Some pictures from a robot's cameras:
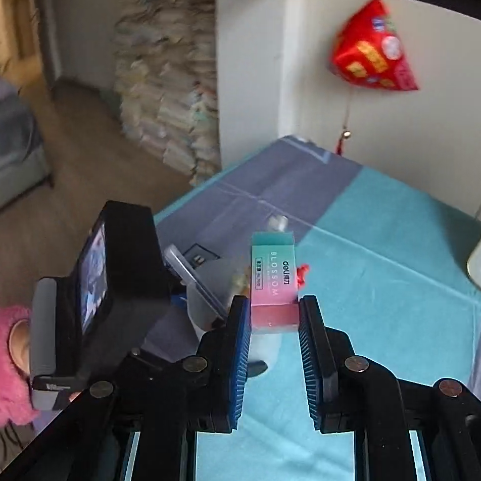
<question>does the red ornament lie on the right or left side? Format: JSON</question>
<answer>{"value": "right"}</answer>
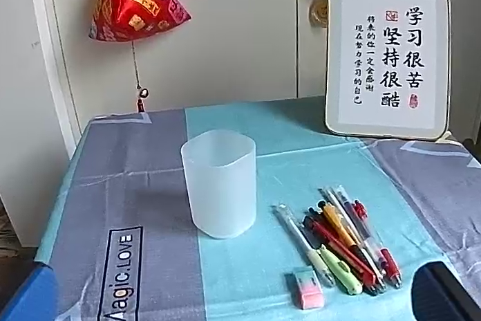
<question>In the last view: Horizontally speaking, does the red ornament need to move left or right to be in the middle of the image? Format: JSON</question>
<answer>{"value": "right"}</answer>
